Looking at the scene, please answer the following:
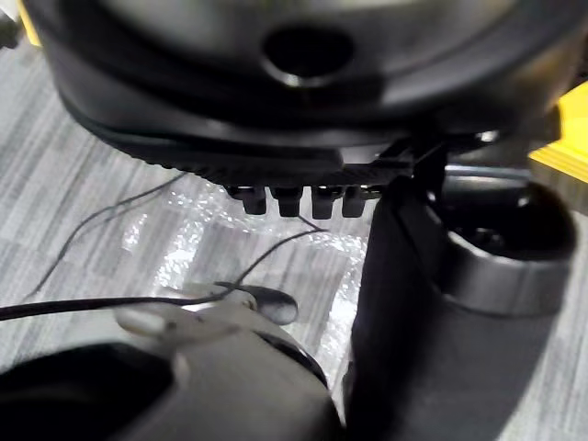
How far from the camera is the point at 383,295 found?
51 millimetres

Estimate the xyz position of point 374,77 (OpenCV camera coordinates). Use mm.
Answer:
(10, -23, 40)

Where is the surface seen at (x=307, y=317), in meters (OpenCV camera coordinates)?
(0.003, 0.187, 0.623)

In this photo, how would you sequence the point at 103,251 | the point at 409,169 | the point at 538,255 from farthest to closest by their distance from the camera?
the point at 103,251 > the point at 409,169 > the point at 538,255

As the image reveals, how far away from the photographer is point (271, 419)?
62mm

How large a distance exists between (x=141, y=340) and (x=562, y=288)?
0.293 ft

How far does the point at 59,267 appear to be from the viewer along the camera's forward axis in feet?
1.999

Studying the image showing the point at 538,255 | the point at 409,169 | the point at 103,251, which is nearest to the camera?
the point at 538,255

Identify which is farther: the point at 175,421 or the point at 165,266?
the point at 165,266

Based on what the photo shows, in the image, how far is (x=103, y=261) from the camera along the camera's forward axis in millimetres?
614

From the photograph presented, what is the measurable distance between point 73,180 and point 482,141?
0.809 meters

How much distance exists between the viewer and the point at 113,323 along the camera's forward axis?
0.093 metres

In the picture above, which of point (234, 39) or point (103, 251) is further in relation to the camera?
point (103, 251)

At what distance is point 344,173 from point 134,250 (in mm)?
674

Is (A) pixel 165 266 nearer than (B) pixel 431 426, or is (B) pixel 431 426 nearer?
(B) pixel 431 426

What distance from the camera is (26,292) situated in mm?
602

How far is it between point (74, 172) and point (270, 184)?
751 millimetres

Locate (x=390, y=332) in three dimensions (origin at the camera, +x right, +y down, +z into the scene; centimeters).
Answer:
(1.5, 1.7, 4.9)

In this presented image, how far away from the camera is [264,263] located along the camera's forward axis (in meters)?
0.622

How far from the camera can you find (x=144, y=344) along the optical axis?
0.072m

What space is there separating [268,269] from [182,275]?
19.2 cm

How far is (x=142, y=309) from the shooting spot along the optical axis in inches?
3.89

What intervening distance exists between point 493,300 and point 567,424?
96.7cm
